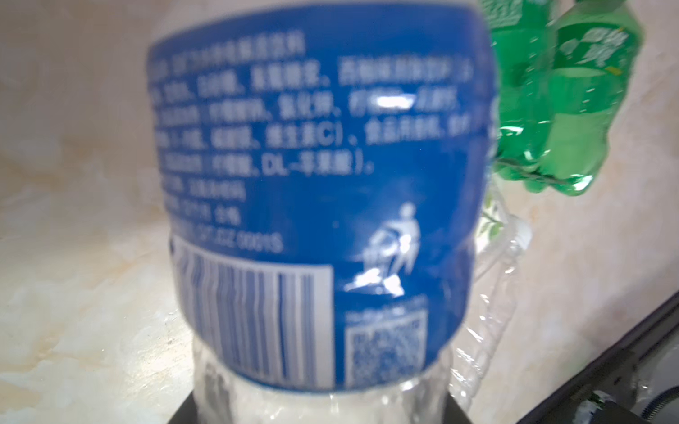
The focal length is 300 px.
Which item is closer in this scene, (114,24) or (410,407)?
(410,407)

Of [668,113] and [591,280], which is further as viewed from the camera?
[668,113]

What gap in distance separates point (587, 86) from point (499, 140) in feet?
0.274

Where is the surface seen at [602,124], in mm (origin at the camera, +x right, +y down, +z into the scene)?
(173, -55, 214)

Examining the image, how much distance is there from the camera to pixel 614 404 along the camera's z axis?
346 millimetres

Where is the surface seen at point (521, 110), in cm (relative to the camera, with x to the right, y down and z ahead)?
(10.0, -5.3, 17.6)

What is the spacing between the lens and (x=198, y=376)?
77 mm

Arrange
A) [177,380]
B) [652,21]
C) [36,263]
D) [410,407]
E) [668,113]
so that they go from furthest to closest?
1. [668,113]
2. [652,21]
3. [177,380]
4. [36,263]
5. [410,407]

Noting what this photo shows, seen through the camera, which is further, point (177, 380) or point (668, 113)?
point (668, 113)

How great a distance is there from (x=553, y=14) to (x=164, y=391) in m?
0.289

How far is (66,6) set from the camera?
4.75 inches

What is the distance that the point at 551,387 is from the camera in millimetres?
339

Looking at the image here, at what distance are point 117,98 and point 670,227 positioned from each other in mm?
595

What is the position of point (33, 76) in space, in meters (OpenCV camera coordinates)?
(-0.133, -0.055, 0.118)

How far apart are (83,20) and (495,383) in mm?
384

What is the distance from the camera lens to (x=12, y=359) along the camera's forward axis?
128 mm

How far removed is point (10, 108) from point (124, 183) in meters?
0.050

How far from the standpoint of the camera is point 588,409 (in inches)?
13.38

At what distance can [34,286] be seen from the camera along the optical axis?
12.8cm

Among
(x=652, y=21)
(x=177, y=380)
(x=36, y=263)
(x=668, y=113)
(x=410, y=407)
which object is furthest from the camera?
(x=668, y=113)

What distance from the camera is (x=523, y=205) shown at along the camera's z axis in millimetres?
280

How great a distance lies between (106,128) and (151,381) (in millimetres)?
125

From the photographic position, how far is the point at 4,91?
115mm
